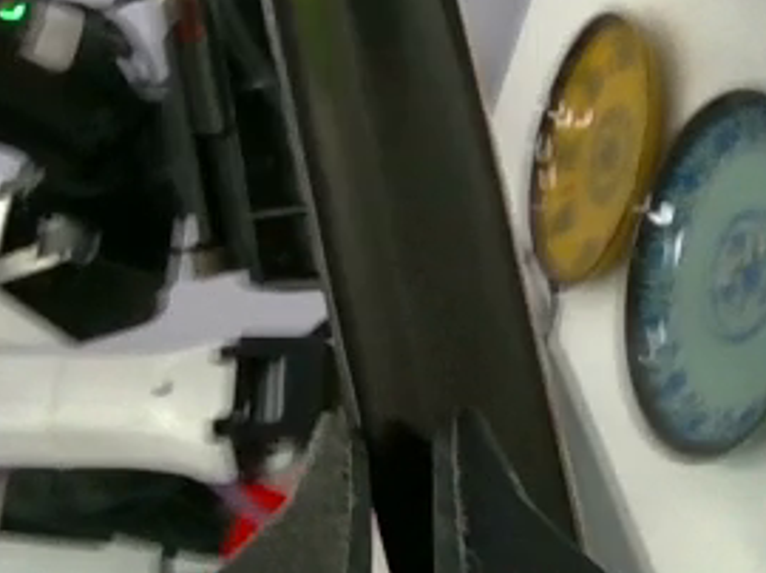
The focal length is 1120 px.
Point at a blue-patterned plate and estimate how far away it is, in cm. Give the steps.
Position in the image: (730, 248)
Opposite edges: (706, 454), (746, 91)
Apparent span = √((746 − 706)² + (454 − 91)²) = 365 px
Physical span ≈ 14.6 cm
Distance = focal length × physical span ÷ apparent span = 1120 × 14.6 ÷ 365 = 44.8 cm
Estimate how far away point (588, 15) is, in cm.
66.0
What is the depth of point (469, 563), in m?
0.090
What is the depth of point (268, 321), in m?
0.962
